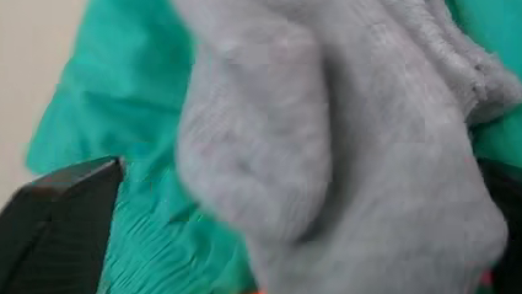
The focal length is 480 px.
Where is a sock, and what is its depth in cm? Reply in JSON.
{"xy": [323, 140], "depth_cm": 7.7}
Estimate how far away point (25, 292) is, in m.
0.06
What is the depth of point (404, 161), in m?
0.07
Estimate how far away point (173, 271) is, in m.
0.14
